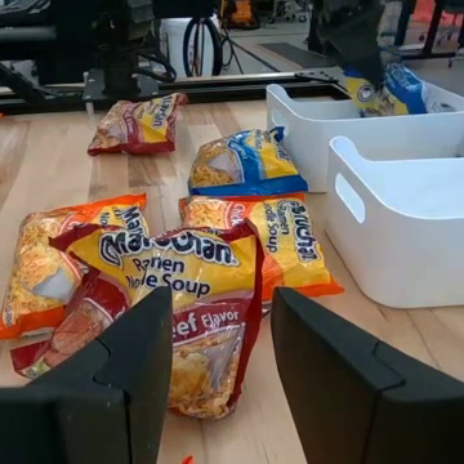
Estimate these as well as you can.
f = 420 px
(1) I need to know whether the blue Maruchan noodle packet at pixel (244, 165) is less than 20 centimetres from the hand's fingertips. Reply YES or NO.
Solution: NO
